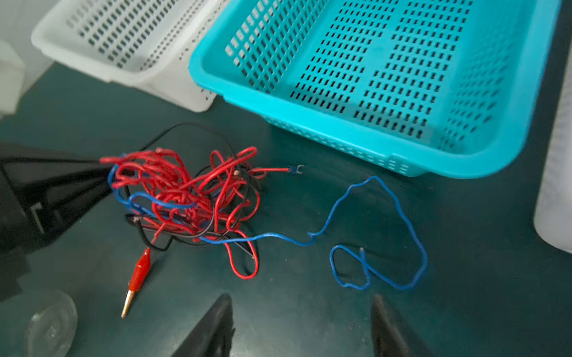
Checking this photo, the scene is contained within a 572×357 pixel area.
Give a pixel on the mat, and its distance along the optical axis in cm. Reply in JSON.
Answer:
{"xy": [499, 278], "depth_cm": 18.4}

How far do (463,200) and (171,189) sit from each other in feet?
0.831

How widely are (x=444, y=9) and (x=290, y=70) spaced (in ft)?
0.713

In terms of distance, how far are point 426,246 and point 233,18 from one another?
277mm

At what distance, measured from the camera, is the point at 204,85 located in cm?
20.9

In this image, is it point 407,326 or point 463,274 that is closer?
point 407,326

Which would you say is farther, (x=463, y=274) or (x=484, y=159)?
(x=463, y=274)

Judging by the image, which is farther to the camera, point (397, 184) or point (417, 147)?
point (397, 184)

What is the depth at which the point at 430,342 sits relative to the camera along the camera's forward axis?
0.184 metres

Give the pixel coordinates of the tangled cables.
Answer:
[186,199]

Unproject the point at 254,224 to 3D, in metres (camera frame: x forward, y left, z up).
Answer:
(0.262, 0.032, -0.046)

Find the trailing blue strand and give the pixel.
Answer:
[270, 236]

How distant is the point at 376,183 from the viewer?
0.240 metres

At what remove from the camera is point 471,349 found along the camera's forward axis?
175 millimetres

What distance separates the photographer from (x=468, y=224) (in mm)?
204

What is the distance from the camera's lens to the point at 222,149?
313 mm

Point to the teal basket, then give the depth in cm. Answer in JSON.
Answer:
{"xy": [317, 115], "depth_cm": 16.5}

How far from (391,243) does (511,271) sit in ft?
0.305

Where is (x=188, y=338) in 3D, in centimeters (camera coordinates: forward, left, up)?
(7.3, 2.9, -4.4)

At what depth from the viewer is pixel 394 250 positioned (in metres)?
0.214

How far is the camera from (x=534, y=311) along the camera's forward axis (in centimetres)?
17.1
